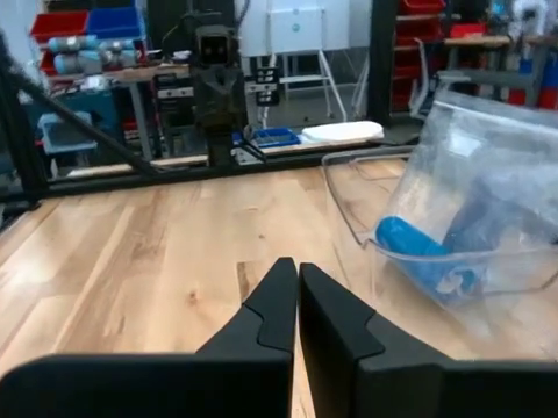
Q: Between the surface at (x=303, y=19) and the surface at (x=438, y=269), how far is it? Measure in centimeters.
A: 458.1 centimeters
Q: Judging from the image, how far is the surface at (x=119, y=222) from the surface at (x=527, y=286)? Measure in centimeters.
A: 52.7 centimeters
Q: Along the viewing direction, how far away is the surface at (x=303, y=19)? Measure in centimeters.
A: 433.6 centimeters
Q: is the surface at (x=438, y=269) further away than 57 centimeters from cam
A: nope
